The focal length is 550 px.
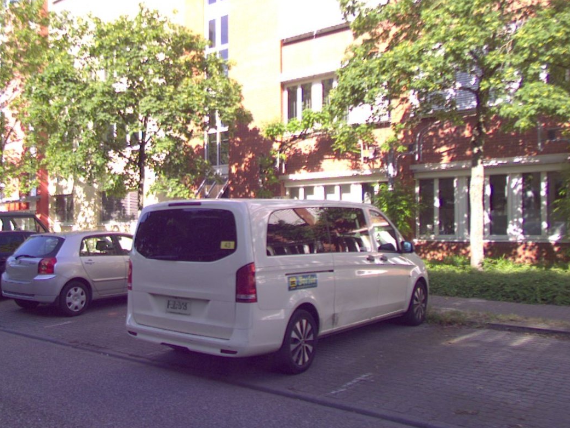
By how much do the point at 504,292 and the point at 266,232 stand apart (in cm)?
729

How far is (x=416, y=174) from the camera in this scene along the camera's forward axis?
17715 millimetres

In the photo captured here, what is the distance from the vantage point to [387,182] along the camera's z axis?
18.4m

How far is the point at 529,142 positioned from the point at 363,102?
670 centimetres

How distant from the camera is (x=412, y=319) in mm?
8578

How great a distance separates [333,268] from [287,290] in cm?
92

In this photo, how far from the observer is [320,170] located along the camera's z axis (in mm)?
19336

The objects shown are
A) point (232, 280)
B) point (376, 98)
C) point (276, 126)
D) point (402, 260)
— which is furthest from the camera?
point (276, 126)

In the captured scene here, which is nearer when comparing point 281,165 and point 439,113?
point 439,113

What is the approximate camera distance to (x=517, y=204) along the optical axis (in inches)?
648

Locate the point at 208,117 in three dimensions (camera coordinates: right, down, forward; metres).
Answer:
(-2.14, -2.61, 15.06)

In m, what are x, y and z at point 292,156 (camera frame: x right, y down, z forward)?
(0.21, -1.99, 19.86)

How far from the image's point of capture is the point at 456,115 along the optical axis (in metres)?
14.0

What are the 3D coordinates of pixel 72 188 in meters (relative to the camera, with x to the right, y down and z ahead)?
(-10.76, -1.30, 26.36)

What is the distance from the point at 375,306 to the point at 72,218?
74.3 feet

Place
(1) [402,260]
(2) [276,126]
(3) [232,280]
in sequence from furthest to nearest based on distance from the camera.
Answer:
(2) [276,126]
(1) [402,260]
(3) [232,280]

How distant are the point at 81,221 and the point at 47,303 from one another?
18.4 meters

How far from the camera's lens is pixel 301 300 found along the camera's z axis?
573cm

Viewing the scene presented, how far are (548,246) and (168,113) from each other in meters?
10.6

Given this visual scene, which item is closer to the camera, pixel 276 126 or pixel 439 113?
pixel 439 113

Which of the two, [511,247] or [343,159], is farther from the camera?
[343,159]

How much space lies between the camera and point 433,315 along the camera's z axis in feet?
29.4

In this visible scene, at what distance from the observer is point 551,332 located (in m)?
8.20
